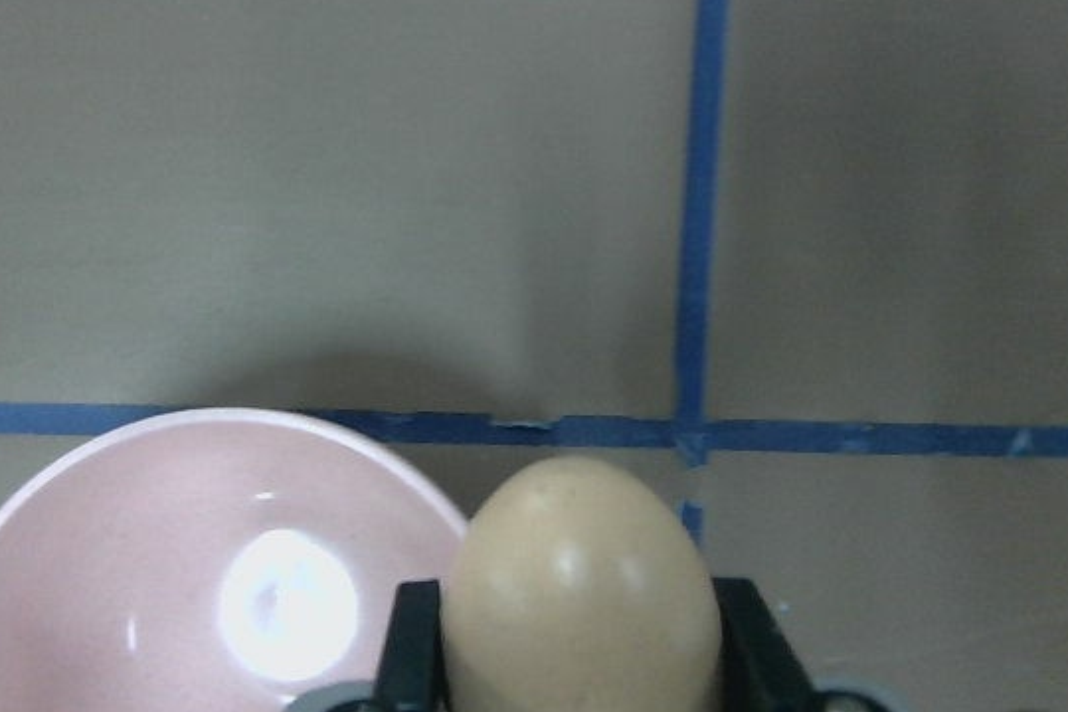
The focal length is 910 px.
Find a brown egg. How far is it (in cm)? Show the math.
Location: (580, 602)
Edge pixels: (442, 618), (718, 618)
Size in the image = 718 − 442 = 276 px
Actual size ≈ 4.2 cm
Depth = focal length × actual size ÷ size in the image = 910 × 4.2 ÷ 276 = 13.8 cm
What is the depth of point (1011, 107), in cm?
29.8
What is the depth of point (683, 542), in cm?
14.4
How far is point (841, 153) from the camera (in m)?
0.299
